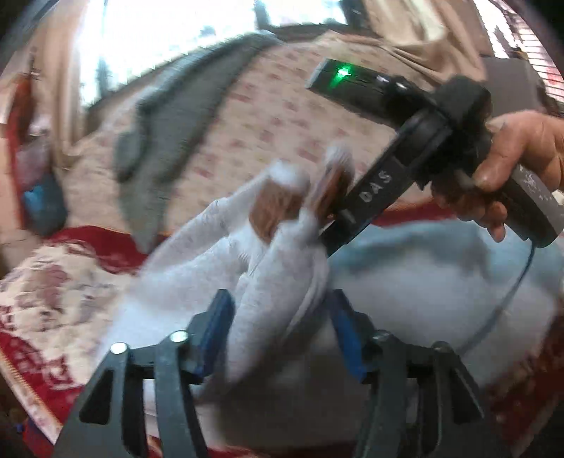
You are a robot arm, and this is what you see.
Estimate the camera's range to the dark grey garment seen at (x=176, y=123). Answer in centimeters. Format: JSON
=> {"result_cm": 45.1}
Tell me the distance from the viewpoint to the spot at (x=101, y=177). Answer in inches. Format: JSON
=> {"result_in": 20.0}
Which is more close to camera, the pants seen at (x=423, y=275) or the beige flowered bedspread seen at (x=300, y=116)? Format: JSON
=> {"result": "pants"}
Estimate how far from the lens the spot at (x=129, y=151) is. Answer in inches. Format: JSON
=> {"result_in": 17.2}
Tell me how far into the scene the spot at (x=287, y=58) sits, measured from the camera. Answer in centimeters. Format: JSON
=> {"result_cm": 45.0}
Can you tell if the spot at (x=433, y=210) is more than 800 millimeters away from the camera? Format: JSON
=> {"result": false}
